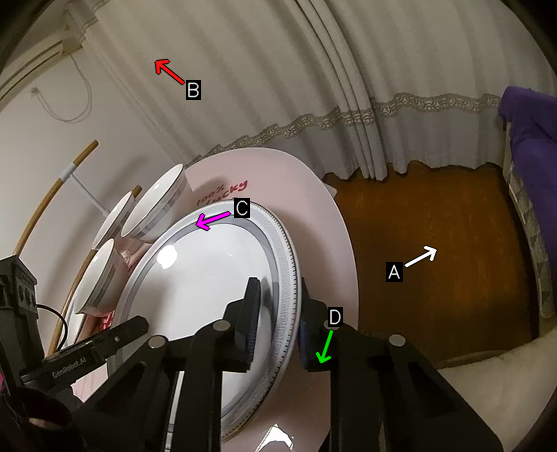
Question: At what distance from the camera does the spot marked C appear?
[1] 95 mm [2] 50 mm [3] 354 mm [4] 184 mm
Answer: [4]

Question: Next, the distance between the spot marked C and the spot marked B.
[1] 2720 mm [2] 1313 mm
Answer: [2]

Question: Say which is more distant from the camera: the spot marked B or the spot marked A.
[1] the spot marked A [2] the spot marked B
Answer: [2]

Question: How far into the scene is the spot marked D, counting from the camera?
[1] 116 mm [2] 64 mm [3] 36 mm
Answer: [2]

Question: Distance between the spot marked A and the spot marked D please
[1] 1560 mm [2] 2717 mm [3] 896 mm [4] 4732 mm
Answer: [3]

